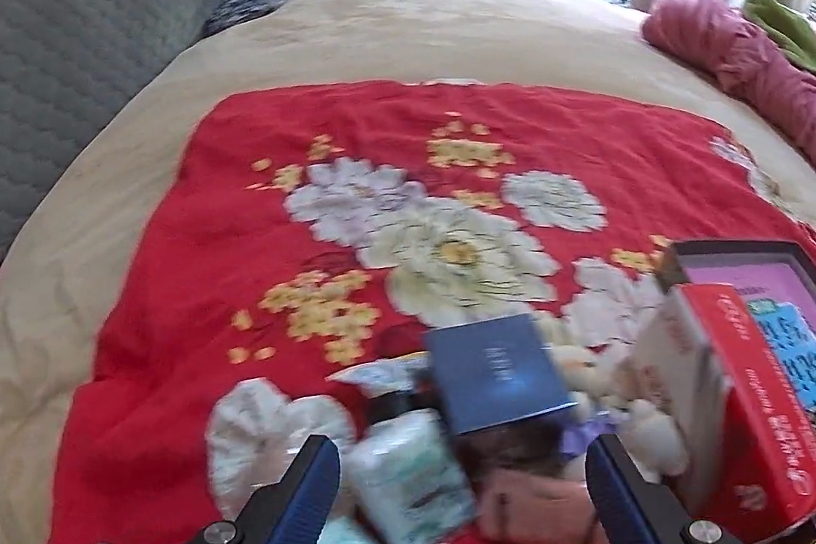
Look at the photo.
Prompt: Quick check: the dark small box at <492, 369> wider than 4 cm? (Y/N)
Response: Y

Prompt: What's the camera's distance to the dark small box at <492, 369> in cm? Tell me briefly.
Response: About 26.5 cm from the camera.

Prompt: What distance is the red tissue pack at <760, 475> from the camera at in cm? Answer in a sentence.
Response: It's about 20.8 cm away.

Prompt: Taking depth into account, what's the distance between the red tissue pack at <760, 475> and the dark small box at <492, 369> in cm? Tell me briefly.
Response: Roughly 17.5 cm.

